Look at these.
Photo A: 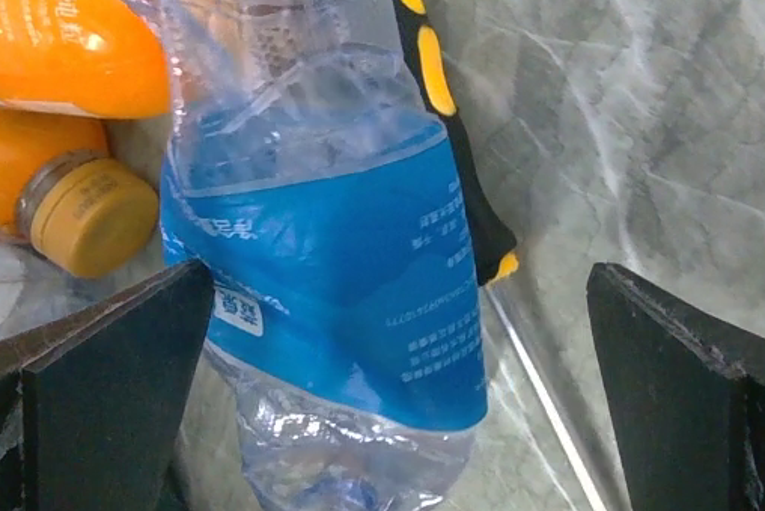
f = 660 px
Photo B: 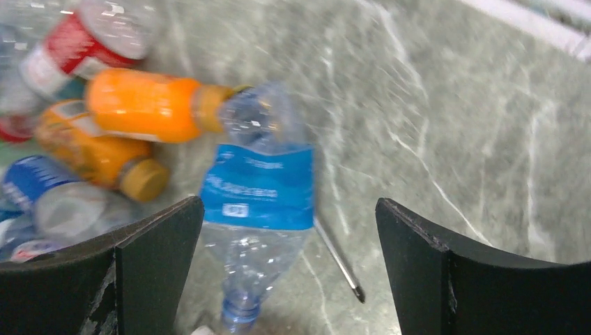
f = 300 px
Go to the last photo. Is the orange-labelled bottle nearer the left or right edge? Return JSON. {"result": "left"}
